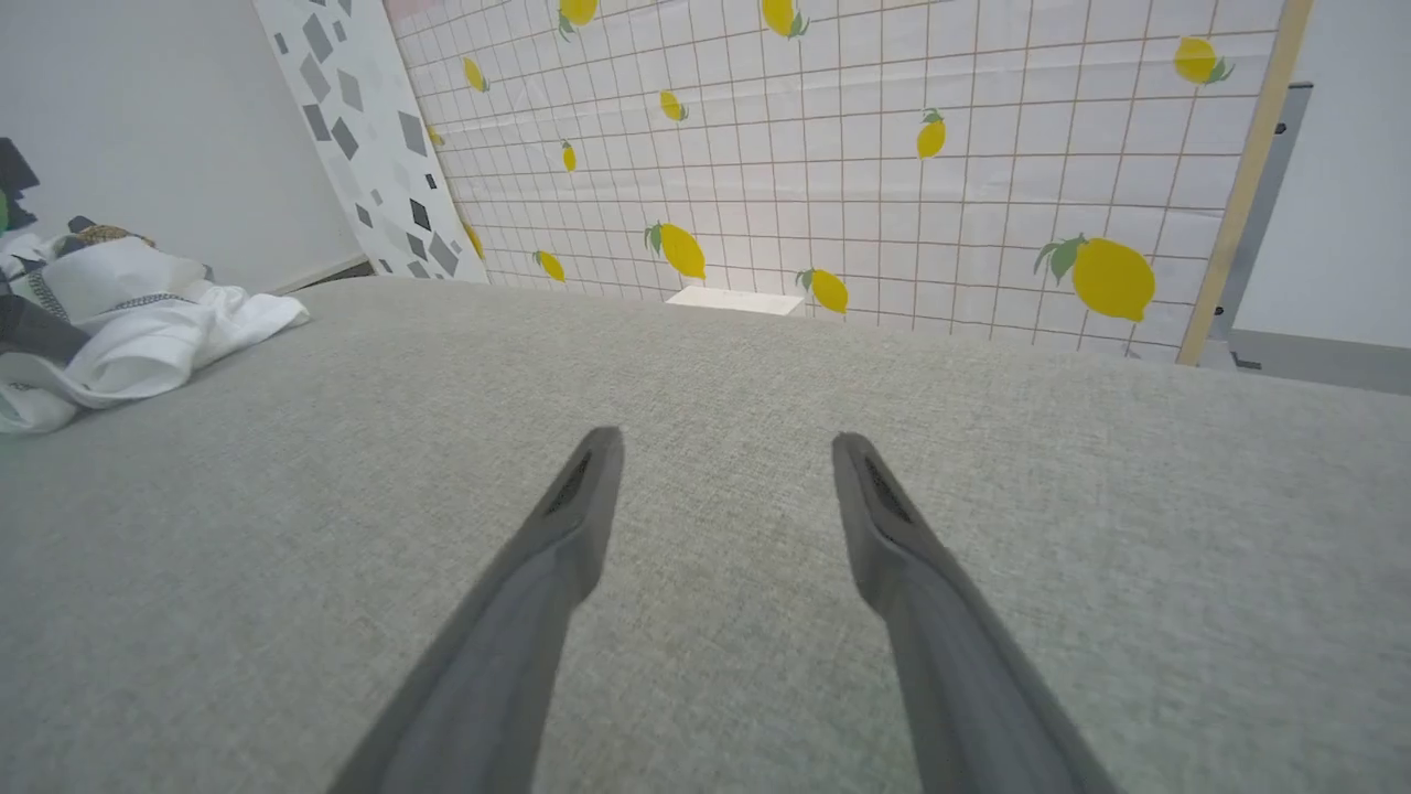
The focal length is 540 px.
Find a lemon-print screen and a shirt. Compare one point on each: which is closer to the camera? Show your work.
Lemon-print screen: pixel (882, 167), depth ≈ 66.9 cm
Shirt: pixel (132, 332), depth ≈ 27.4 cm
Comparison: 27.4 < 66.9
Closer to the camera: shirt
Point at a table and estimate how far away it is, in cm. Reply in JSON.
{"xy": [707, 376], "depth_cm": 23.3}
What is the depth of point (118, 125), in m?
1.284
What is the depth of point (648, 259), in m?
0.954
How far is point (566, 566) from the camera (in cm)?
8.4
